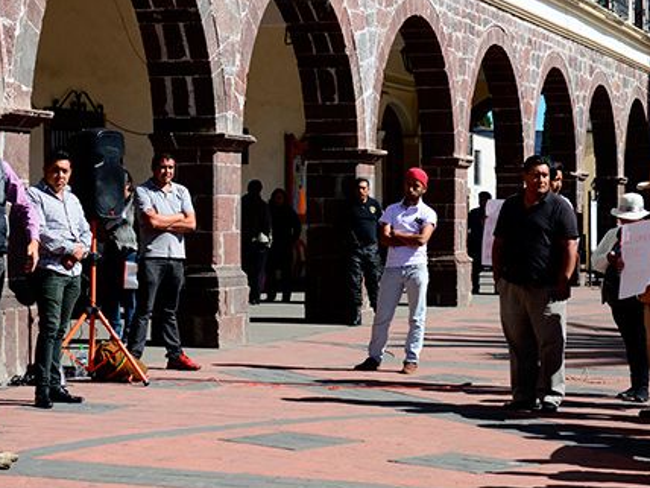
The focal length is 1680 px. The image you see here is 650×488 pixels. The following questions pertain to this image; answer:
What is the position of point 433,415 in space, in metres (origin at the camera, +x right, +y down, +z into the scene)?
(0.69, 1.09, 10.71)

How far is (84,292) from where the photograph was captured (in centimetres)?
1791

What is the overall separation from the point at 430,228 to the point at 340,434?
4.05 m

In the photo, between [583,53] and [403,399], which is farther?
[583,53]

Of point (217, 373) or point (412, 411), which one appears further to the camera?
point (217, 373)

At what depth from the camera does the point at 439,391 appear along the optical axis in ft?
40.2

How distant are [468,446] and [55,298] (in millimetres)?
2971

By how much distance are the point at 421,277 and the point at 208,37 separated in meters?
3.50

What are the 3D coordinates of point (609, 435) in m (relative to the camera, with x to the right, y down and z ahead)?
(1.70, 1.14, 10.02)

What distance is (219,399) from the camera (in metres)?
11.4

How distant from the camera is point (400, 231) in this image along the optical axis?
1340 cm

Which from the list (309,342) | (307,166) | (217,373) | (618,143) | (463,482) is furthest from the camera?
(618,143)

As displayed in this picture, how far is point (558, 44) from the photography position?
93.9 ft

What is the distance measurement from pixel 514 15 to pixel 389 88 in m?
6.27

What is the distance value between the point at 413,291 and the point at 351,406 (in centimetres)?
242

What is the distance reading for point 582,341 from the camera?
17.7m

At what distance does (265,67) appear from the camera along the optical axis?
87.6 feet

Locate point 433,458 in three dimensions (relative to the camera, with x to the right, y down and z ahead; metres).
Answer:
(0.57, 1.12, 8.82)

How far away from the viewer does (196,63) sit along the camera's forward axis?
1552 cm

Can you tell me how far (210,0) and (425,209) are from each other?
10.9 feet

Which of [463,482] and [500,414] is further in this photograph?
[500,414]

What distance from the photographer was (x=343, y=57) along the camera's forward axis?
62.3 ft

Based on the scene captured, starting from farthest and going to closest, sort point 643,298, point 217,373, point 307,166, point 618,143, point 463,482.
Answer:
1. point 618,143
2. point 307,166
3. point 217,373
4. point 643,298
5. point 463,482
